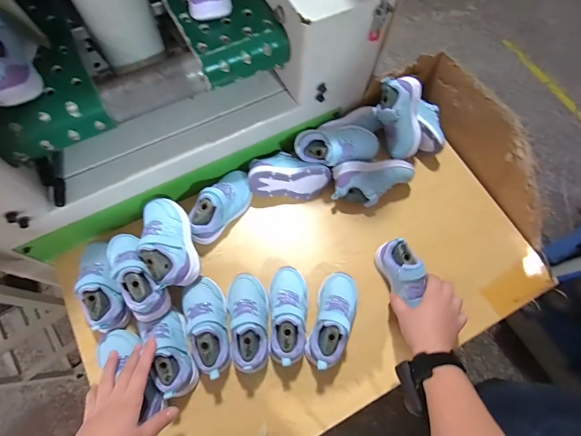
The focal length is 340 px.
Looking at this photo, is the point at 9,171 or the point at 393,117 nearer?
the point at 9,171

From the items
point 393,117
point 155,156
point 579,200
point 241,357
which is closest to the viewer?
point 241,357

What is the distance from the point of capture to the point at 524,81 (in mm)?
1885

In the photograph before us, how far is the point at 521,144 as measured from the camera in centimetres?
61.2

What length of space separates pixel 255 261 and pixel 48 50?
444 mm

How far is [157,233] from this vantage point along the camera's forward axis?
53.7cm

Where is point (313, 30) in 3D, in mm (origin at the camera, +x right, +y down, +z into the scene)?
(32, -260, 469)

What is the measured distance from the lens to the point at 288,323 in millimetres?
521

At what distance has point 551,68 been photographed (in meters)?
1.856

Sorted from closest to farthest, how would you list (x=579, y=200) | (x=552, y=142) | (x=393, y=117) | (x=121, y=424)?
1. (x=121, y=424)
2. (x=393, y=117)
3. (x=579, y=200)
4. (x=552, y=142)

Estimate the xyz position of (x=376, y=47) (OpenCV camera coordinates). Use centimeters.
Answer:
(14.1, -28.1, 55.5)

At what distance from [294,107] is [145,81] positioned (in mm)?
248

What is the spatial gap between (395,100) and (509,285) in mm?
419

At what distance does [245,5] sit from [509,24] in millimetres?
2164

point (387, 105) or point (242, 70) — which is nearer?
point (242, 70)

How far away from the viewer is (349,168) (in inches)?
24.56

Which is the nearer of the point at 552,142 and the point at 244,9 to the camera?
the point at 244,9

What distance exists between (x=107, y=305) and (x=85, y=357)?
9.9cm

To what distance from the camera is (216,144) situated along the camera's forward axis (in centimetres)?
57.0

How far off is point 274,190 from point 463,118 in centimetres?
41.4

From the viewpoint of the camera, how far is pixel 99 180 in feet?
1.781

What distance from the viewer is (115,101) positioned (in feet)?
1.501

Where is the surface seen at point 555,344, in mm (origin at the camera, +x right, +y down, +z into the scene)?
(885, 421, 1129)
